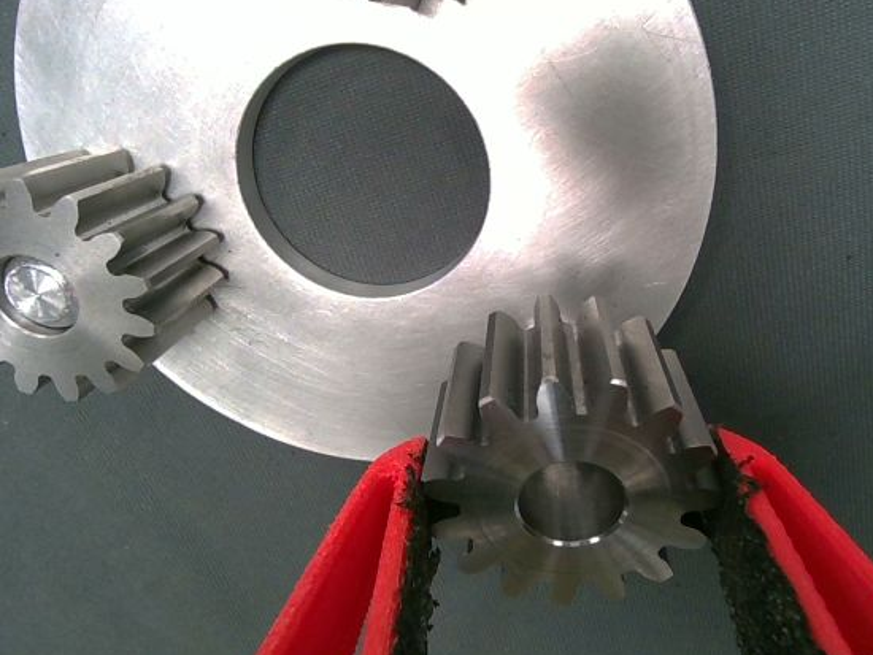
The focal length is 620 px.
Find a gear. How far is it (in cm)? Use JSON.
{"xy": [107, 279], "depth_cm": 10.0}
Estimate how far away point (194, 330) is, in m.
0.133
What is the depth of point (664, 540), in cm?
8.8
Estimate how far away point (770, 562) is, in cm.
7.0
